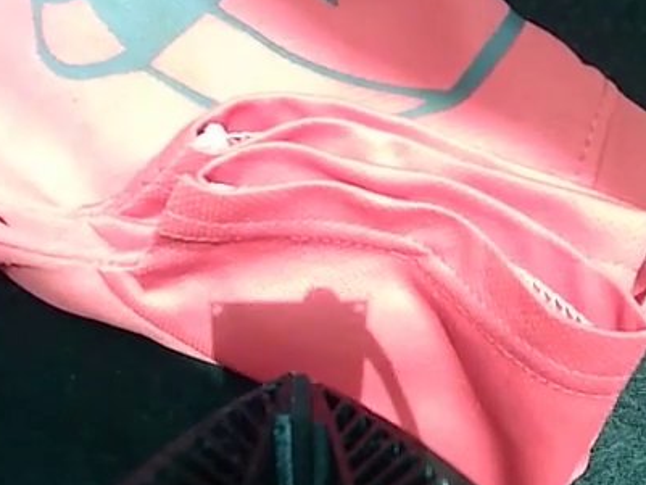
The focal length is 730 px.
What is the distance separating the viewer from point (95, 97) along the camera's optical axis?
0.18 meters

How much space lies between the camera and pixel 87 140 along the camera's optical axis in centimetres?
17.6

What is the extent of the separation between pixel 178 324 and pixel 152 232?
0.02m

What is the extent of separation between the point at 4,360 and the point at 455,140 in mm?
147

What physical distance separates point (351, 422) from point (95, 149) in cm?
9.6

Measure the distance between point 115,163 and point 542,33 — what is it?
0.356 ft

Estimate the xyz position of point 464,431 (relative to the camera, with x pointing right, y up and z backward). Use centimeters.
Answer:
(3.5, -4.7, -18.0)

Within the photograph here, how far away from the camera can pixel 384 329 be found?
174mm

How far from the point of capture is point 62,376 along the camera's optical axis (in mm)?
220

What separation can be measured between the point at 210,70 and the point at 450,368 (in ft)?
0.30

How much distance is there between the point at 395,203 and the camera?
16.7 cm

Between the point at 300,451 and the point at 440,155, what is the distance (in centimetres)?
7.9

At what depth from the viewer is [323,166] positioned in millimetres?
166

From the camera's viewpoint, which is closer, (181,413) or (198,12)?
(198,12)

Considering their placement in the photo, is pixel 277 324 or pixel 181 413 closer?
pixel 277 324

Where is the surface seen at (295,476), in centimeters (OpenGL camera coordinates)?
(-0.5, -4.0, -12.2)

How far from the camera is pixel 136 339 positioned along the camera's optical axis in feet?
0.70

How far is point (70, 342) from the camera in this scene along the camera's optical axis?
216 millimetres

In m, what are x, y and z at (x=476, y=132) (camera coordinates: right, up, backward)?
(0.036, 0.026, -0.175)

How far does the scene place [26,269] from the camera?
0.583ft
